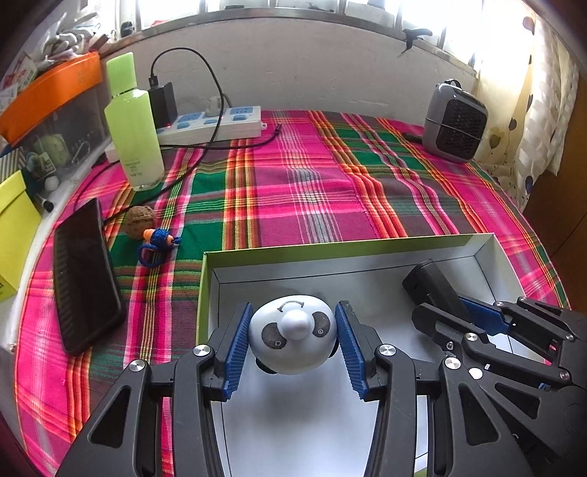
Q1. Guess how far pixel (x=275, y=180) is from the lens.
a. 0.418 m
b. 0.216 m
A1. b.

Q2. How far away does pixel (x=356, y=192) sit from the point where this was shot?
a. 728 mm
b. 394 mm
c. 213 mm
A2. c.

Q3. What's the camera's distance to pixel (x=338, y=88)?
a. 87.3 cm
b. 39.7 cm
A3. b.

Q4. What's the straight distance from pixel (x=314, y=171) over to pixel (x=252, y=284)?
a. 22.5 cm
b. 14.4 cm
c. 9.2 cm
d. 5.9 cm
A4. b.

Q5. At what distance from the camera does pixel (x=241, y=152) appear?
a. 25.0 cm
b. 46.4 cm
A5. a.

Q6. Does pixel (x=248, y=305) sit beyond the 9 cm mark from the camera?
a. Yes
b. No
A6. a.

